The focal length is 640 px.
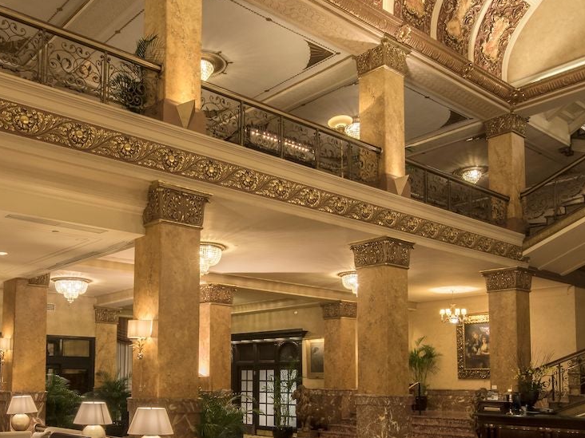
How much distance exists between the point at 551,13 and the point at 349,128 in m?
4.13

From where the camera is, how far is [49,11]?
32.7 ft

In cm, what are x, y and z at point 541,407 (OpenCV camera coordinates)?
(465, 367, 1239)

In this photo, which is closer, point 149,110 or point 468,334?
point 149,110

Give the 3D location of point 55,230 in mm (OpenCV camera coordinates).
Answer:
(-3165, 187, 8257)

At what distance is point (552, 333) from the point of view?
1551 cm

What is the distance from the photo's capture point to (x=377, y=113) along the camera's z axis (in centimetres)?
1094

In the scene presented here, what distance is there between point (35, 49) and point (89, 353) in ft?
33.3

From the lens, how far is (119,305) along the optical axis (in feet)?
57.8

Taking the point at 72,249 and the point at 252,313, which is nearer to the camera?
the point at 72,249

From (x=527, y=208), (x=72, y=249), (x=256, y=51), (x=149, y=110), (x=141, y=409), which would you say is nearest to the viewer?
(x=141, y=409)

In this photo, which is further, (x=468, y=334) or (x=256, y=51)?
(x=468, y=334)

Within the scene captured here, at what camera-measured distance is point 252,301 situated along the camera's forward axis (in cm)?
1823

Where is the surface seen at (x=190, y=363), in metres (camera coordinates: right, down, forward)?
(-1.21, 1.70, 7.19)

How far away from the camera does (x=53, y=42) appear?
9.17m

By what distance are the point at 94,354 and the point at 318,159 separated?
10330mm

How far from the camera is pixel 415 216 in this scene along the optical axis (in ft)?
35.1

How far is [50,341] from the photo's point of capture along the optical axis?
54.3ft

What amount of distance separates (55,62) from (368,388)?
20.5ft

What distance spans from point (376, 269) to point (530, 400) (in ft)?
13.0

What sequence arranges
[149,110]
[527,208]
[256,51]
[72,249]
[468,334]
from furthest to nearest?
1. [468,334]
2. [527,208]
3. [256,51]
4. [72,249]
5. [149,110]

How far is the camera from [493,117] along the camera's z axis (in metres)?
13.7

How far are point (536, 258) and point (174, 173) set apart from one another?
817cm
